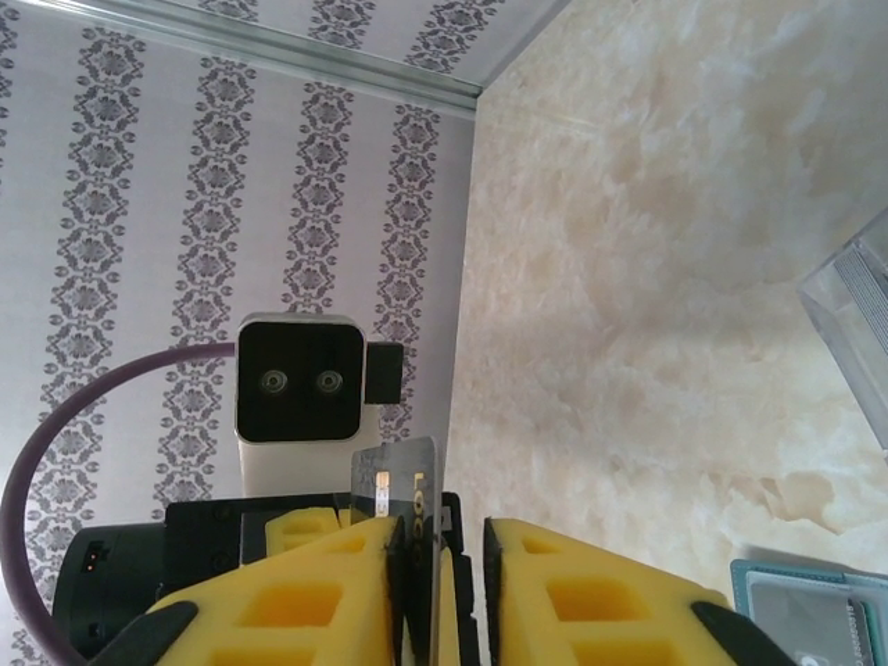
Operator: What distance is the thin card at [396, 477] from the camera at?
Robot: Approximately 10.4 cm
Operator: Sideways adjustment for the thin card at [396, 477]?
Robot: 1.0 cm to the left
